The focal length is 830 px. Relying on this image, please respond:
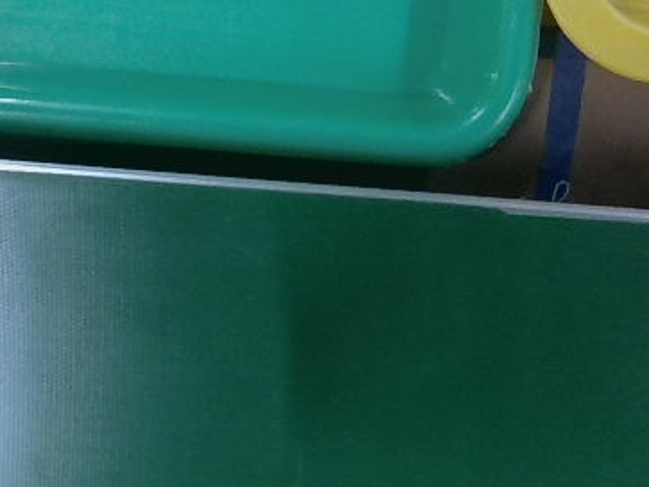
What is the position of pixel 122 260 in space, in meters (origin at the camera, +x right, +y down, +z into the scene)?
(-0.047, 0.004, 0.192)

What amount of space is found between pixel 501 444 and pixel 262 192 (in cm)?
8.3

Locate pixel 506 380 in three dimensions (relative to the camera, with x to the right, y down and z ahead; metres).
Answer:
(0.043, 0.033, 0.199)

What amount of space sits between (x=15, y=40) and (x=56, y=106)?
0.036 metres

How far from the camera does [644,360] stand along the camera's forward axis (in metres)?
0.200

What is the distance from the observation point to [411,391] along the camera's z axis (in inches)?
7.81

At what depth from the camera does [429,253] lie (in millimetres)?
194

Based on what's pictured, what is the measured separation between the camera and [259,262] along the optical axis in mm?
193

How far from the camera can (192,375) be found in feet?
0.643

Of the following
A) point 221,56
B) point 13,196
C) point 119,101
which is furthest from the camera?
point 221,56

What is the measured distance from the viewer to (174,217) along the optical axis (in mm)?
191

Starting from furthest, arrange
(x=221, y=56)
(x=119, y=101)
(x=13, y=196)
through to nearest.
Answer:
(x=221, y=56) → (x=119, y=101) → (x=13, y=196)

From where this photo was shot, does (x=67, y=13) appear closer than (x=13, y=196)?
No

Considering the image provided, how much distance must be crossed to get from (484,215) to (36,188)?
10.3 centimetres

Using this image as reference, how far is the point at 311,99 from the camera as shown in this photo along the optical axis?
24.7 centimetres

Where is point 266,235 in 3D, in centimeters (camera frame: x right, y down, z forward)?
(-1.3, -0.2, 19.2)

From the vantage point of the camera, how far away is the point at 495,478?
0.663ft

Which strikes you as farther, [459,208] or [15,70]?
[15,70]

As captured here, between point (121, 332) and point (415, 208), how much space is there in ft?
0.244

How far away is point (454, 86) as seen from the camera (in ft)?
0.813

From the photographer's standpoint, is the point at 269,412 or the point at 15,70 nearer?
the point at 269,412

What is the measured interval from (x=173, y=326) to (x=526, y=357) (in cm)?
8.4

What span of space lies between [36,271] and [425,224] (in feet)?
0.297
